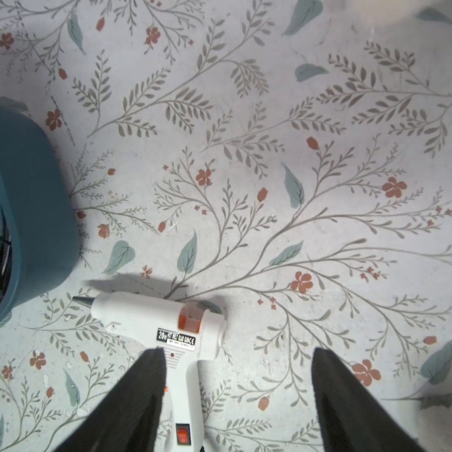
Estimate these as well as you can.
Query: How far do the arm's fingertips sit from the white glue gun near <179, 327>?
Result: 10.2 cm.
